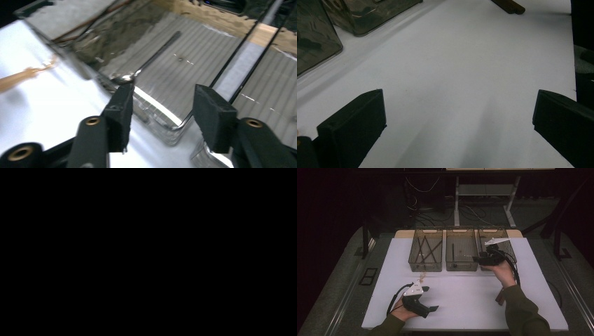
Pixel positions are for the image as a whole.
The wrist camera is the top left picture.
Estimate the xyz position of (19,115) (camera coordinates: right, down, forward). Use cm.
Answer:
(-20.2, 4.9, 23.7)

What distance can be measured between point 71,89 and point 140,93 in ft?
0.384

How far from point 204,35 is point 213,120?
25.7 cm

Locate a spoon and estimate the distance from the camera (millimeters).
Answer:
(154, 55), 278 millimeters

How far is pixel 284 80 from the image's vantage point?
0.736 feet

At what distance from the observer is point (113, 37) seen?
0.251 metres

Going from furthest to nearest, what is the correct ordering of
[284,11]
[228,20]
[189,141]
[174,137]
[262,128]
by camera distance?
1. [228,20]
2. [284,11]
3. [189,141]
4. [174,137]
5. [262,128]

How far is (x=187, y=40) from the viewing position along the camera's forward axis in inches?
11.47

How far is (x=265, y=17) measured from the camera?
250 mm

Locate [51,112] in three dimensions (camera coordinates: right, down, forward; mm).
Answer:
(-150, 44, 234)

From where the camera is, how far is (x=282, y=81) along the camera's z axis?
224 millimetres

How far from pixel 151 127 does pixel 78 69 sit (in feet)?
0.490

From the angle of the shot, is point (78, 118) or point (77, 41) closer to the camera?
point (77, 41)

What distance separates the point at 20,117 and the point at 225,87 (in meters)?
0.317

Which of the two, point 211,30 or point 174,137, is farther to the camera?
point 211,30

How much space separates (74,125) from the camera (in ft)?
0.714

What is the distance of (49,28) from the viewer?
31.0 centimetres

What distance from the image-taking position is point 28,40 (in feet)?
1.114
